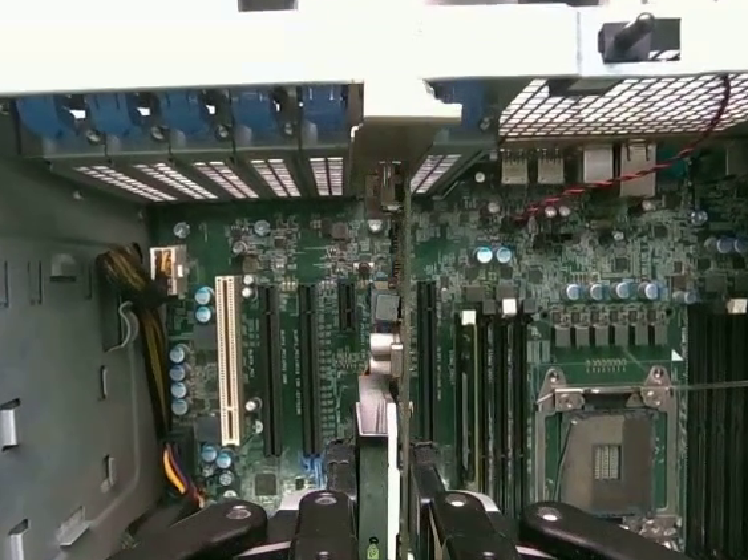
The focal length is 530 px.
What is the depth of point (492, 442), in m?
0.279
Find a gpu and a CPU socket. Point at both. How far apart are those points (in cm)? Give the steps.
Gpu: at (375, 502), depth ≈ 13.3 cm
CPU socket: at (607, 462), depth ≈ 28.1 cm
Difference across the image ≈ 13.9 cm
Depth difference = 28.1 - 13.3 = 14.8 cm
Straight-line distance = √(difference across the image² + depth difference²) = √(13.9² + 14.8²) = 20.3 cm
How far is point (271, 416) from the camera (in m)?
0.271
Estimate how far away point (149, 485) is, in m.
0.262
